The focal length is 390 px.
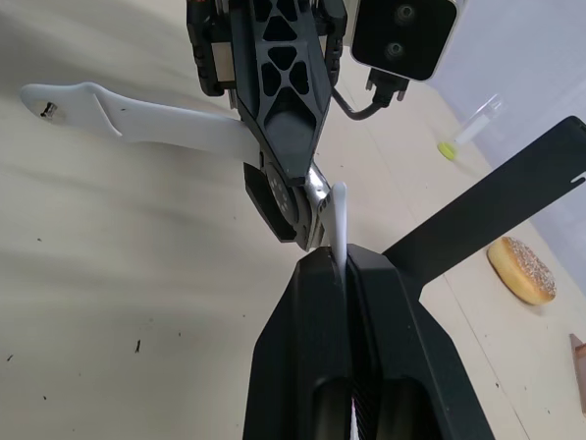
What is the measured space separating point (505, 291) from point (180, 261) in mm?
391

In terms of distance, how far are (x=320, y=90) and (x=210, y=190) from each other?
0.153 meters

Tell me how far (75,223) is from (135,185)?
45mm

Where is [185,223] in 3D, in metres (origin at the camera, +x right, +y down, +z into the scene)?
(-0.064, 0.002, 0.228)

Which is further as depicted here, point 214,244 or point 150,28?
point 150,28

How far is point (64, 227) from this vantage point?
0.607 feet

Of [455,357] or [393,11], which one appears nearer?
[455,357]

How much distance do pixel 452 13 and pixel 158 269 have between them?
17.8 centimetres

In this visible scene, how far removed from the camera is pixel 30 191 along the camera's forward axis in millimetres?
187

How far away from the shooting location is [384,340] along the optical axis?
0.062 metres

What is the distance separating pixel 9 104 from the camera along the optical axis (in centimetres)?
21.0

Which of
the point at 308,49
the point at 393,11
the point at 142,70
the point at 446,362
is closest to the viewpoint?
the point at 446,362

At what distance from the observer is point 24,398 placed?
0.138m

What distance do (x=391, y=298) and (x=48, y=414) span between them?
0.139 metres

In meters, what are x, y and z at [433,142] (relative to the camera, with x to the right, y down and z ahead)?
(0.228, -0.125, 0.626)

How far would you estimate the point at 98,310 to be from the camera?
0.171 meters

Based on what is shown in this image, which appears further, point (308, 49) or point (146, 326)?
point (146, 326)

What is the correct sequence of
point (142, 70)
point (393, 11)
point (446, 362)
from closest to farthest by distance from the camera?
1. point (446, 362)
2. point (393, 11)
3. point (142, 70)

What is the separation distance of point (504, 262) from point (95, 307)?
442 millimetres

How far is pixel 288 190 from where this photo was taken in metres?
0.116

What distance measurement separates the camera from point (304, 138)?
4.52 inches

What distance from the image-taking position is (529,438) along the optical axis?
11.77 inches

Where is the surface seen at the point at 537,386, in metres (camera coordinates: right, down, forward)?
(0.229, 0.156, 0.358)
